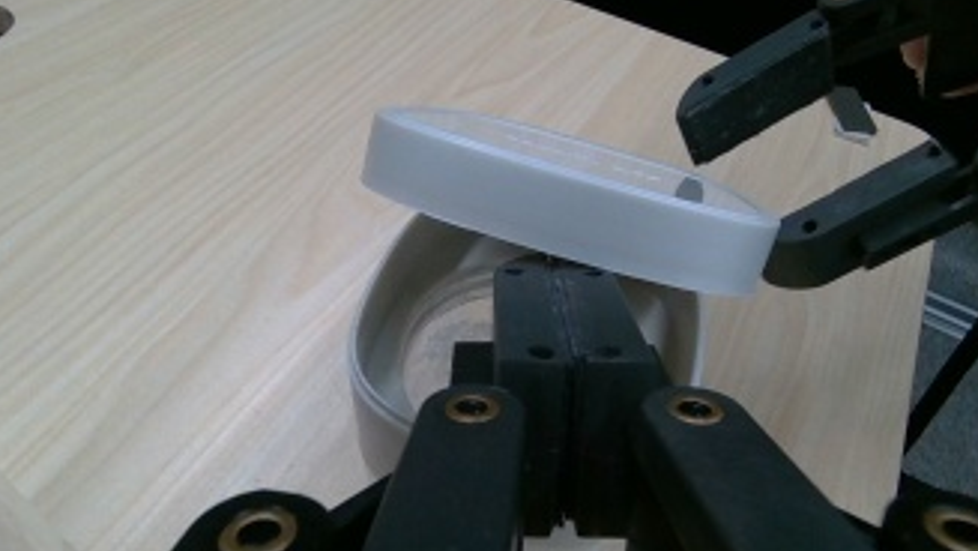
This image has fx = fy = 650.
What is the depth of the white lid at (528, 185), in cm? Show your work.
Real size ≈ 7.5 cm
Opposite edges: (371, 141), (767, 254)
Size in the image = √((767 - 371)² + (254 - 141)²) = 412 px
Distance = focal length · real size / size in the image = 650 · 7.5 / 412 = 11.8 cm
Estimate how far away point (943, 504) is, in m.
0.060
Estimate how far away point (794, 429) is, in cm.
25.5
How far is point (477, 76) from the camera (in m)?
0.379
